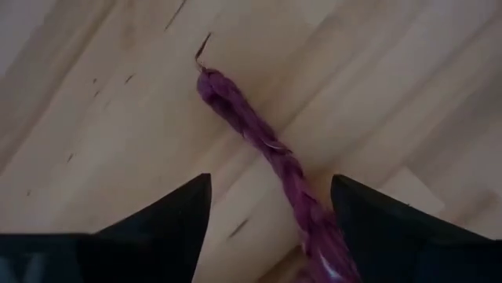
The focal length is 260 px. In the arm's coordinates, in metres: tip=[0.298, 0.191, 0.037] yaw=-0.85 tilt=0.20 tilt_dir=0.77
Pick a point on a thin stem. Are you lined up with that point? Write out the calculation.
Thin stem: pixel (259, 141)
Where the gripper would land: (270, 166)
Offset right in the image ≈ -0.007 m
Offset up in the image ≈ 0.014 m
Image right, in the arm's axes = (cos(yaw), sin(yaw)) = (cos(-0.85), sin(-0.85)) = (0.660, -0.751)
Image up, in the arm's axes = (-sin(yaw), cos(yaw)) = (0.751, 0.660)
Move = offset right * image right + offset up * image up = -0.007 * (0.660, -0.751) + 0.014 * (0.751, 0.660) = (0.006, 0.014) m
New position = tip + move = (0.298, 0.191) + (0.006, 0.014) = (0.304, 0.205) m
Distance to move = sqrt(0.006^2 + 0.014^2) = 0.015 m
Lined up (within 0.02 m)? 0.015 < 0.02, so yes
